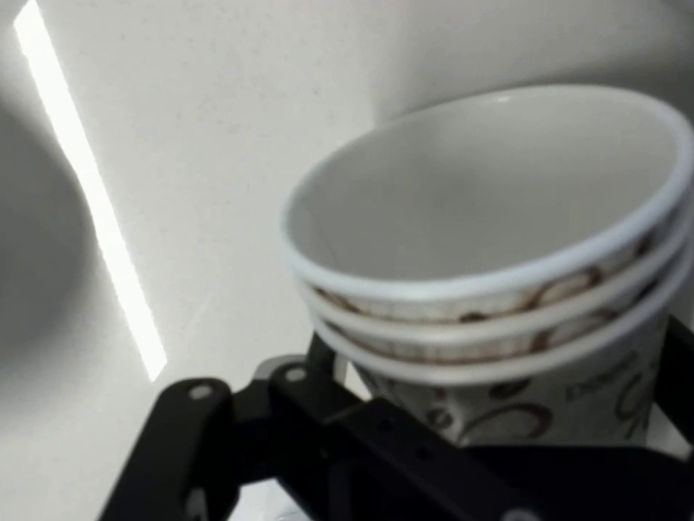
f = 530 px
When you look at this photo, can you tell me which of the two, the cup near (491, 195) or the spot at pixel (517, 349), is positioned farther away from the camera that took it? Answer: the cup near (491, 195)
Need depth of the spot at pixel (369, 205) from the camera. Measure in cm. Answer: 15.6cm
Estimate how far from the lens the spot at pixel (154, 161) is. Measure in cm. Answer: 16.9cm
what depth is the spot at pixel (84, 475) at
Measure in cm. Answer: 23.2cm
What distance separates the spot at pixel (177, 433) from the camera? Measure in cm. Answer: 9.7cm
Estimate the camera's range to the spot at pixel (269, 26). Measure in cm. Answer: 15.0cm
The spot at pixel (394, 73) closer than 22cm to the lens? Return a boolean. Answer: true
